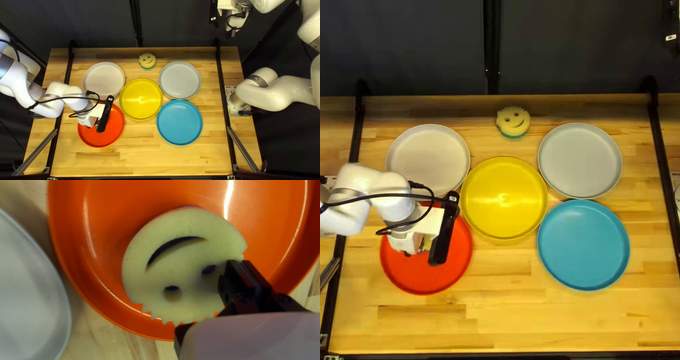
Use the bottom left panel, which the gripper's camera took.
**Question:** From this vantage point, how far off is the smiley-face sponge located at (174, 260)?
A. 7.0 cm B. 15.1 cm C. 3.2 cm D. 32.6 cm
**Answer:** B. 15.1 cm

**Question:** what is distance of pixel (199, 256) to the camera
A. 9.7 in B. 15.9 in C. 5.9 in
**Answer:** C. 5.9 in

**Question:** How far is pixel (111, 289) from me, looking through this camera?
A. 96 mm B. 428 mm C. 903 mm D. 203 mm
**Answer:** D. 203 mm

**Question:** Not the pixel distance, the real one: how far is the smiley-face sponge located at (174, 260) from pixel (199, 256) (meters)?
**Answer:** 0.019 m

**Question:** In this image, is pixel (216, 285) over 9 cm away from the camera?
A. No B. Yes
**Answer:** B. Yes

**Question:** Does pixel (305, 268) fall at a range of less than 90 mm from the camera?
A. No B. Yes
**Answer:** A. No

